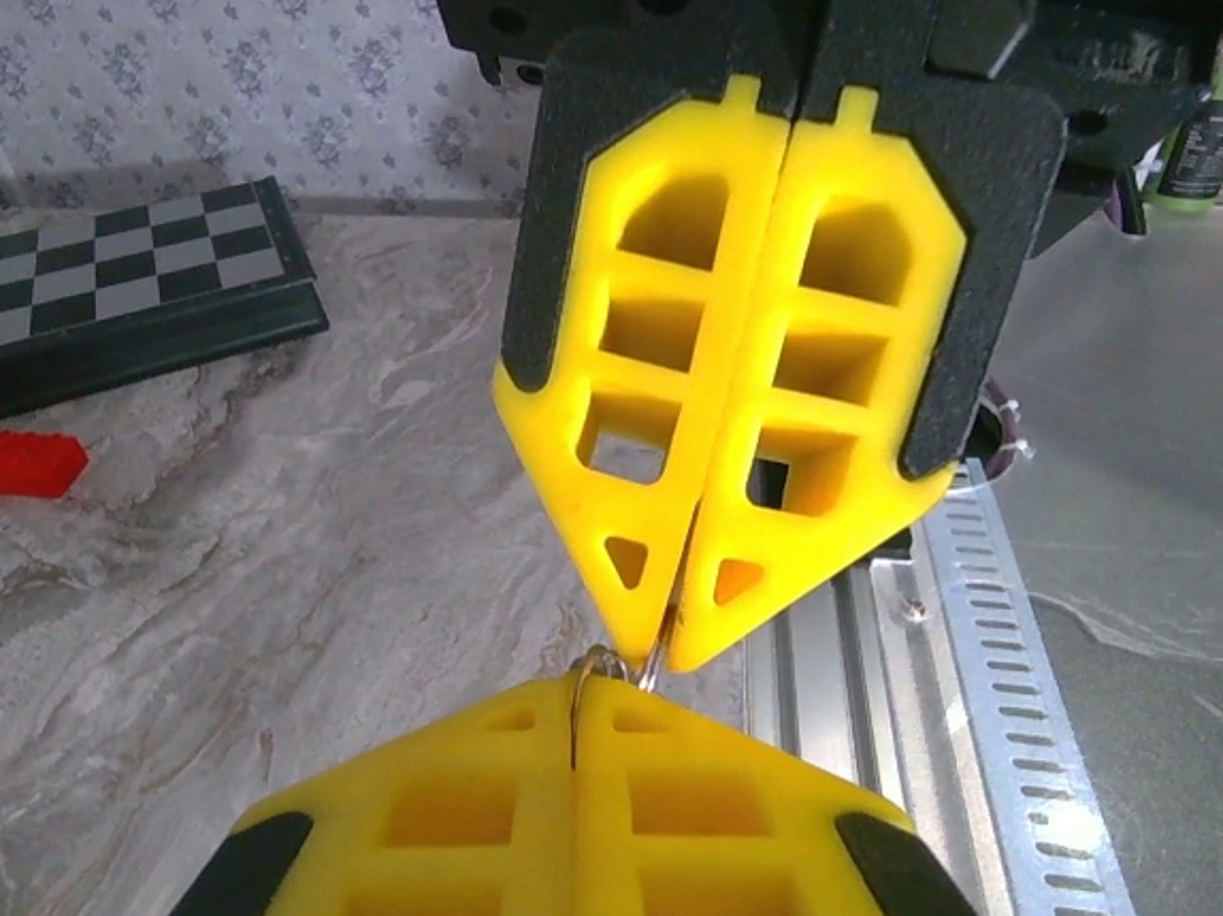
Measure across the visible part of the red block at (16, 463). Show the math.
Physical size ≈ 3.5 cm
Edge pixels: (15, 496), (18, 434)
Size in the image = √((18 - 15)² + (496 - 434)²) = 62 px
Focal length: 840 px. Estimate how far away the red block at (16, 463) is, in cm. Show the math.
Distance = focal length · physical size / size in the image = 840 · 3.5 / 62 = 47.4 cm
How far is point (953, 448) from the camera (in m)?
0.09
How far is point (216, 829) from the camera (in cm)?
32.1
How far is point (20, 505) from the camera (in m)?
0.46
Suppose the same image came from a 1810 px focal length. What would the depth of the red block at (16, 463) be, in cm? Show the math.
Distance = focal length · physical size / size in the image = 1810 · 3.5 / 62 = 102.2 cm
